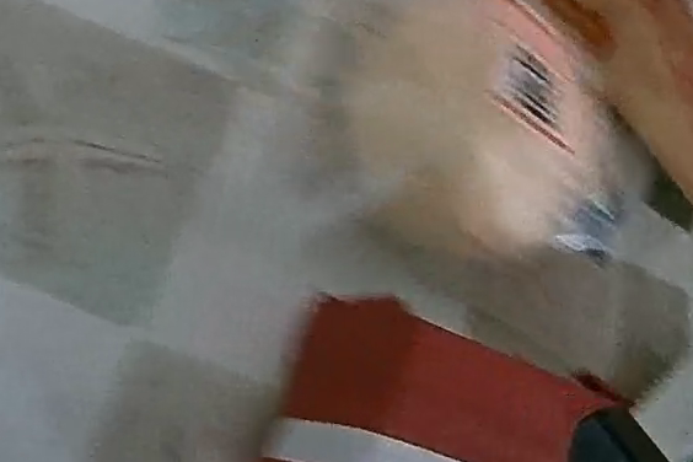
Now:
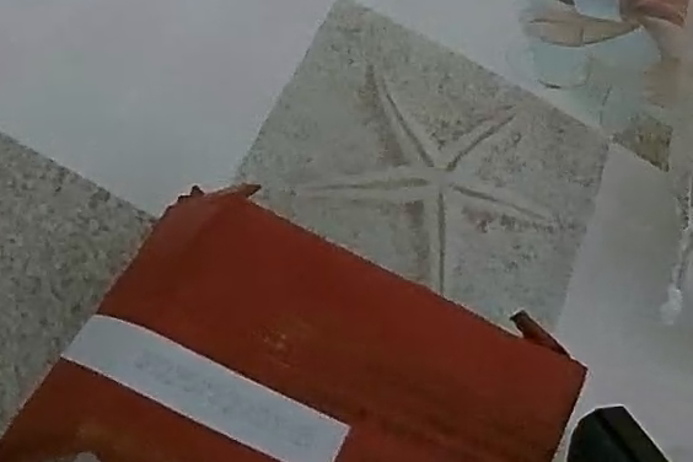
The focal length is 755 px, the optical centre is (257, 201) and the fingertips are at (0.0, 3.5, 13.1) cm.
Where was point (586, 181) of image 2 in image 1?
[207, 125]
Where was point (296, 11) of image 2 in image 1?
out of view
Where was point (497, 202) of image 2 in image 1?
[113, 151]
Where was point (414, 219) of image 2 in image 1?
[30, 173]
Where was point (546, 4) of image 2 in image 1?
out of view
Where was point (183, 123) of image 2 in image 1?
out of view
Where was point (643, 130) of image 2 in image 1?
[277, 73]
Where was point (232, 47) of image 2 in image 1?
out of view
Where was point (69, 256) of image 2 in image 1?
out of view
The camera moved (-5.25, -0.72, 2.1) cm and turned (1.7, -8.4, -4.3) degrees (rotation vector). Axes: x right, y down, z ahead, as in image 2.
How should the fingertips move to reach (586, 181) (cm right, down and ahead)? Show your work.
Match in image 1: (207, 125)
Lens distortion: too large to triangulate
Depth ≈ 14.4 cm
Right of the camera ≈ 6.7 cm
Down from the camera ≈ -0.4 cm
Offset = (right, down, depth) − fingertips = (6.7, -0.4, 14.4) − (0.0, 3.5, 13.1) = (6.7, -3.9, 1.3) cm
Between the fingers? no
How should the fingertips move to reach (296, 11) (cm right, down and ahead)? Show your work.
Match in image 1: out of view, so can't triangulate
Depth ≈ 15.1 cm
Right of the camera = (x − centre x) × depth / focal length = (296 − 257) × 15.1 / 755 = 0.8 cm
Down from the camera = (y − centre y) × depth / focal length = (11 − 201) × 15.1 / 755 = -3.8 cm
Offset = (right, down, depth) − fingertips = (0.8, -3.8, 15.1) − (0.0, 3.5, 13.1) = (0.8, -7.3, 2.0) cm
Between the fingers? no
